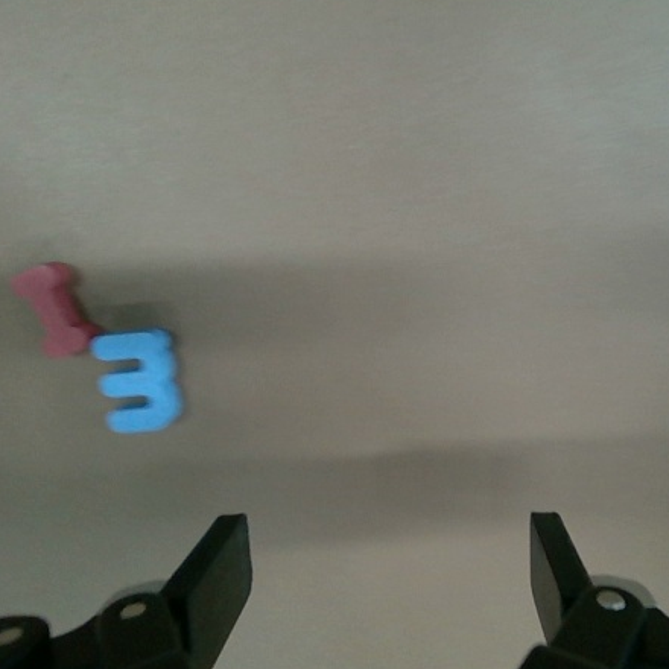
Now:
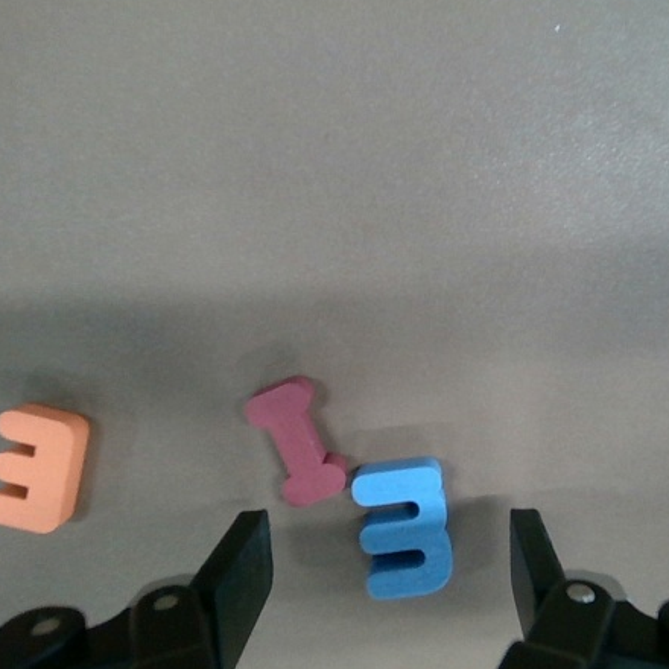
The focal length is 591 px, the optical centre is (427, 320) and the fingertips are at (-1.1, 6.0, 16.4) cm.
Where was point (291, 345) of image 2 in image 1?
[52, 239]
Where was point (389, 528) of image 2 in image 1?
[120, 378]
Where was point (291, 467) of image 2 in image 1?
[45, 328]
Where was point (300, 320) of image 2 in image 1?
[59, 220]
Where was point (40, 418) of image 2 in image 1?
out of view
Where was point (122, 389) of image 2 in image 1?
out of view
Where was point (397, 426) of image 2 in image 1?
[135, 303]
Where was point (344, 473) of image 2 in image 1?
[85, 334]
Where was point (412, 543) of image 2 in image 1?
[140, 390]
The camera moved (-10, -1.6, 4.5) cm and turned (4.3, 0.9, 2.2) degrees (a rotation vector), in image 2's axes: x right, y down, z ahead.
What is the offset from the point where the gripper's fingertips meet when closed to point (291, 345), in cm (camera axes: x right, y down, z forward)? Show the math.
Match in image 1: (52, 239)
Lens distortion: small
With the camera's turn undone = (52, 239) rotated by (-4.3, -0.9, -2.2) degrees = (39, 298)
Disparity in x = 39 - 291 = -252 px
Pixels from centre = 39 - 427 = -388 px
Depth = (focal length * move right - pixels from centre * move ahead) / disparity = (591 * (-10) - (-388) * 4.5) / (-252) = (-5910 - (-1746)) / (-252) = -4164 / (-252) = 16.5 cm
Right of the camera = (x - centre x) * depth / focal length = (291 - 427) * 16.5 / 591 = -3.8 cm
Down from the camera = (y - centre y) * depth / focal length = (345 - 320) * 16.5 / 591 = 0.7 cm
Offset = (right, down, depth) - fingertips = (-3.8, 0.7, 16.5) - (-1.1, 6.0, 16.4) = (-2.7, -5.3, 0.1) cm
If I closed now, would that point be between the fingertips? no
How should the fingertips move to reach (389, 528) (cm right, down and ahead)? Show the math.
Match in image 1: (120, 378)
Lens distortion: small
With the camera's turn undone = (120, 378) rotated by (-4.3, -0.9, -2.2) degrees = (108, 436)
Disparity in x = 108 - 389 = -281 px
Pixels from centre = 108 - 427 = -319 px
Depth = (focal length * move right - pixels from centre * move ahead) / disparity = (591 * (-10) - (-319) * 4.5) / (-281) = (-5910 - (-1435.5)) / (-281) = -4474.5 / (-281) = 15.9 cm
Right of the camera = (x - centre x) * depth / focal length = (389 - 427) * 15.9 / 591 = -1.0 cm
Down from the camera = (y - centre y) * depth / focal length = (528 - 320) * 15.9 / 591 = 5.6 cm
Offset = (right, down, depth) - fingertips = (-1.0, 5.6, 15.9) - (-1.1, 6.0, 16.4) = (0.1, -0.4, -0.5) cm
If I closed now, would that point be between the fingertips? yes
